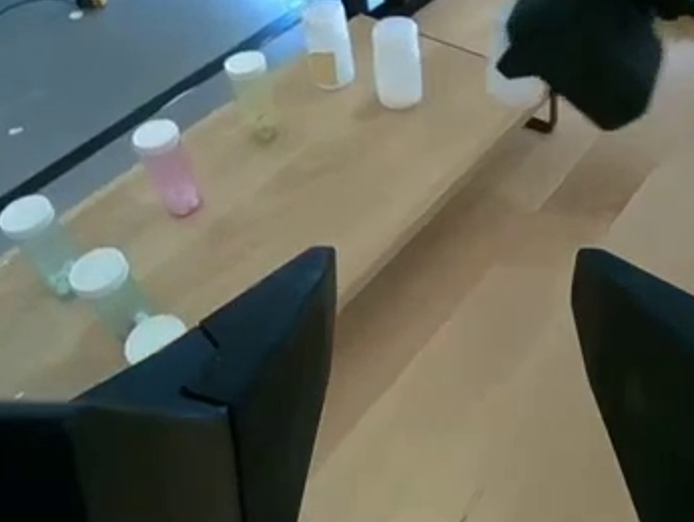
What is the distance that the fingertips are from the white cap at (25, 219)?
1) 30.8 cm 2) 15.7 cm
1)
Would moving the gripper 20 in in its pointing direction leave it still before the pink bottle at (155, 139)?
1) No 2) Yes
1)
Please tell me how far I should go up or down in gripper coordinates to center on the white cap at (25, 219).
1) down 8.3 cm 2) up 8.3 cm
1)
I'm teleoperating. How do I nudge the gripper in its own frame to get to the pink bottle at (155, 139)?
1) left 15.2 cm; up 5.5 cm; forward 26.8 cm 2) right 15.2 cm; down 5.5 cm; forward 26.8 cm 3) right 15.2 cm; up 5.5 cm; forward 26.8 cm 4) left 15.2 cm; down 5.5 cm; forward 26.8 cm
4)
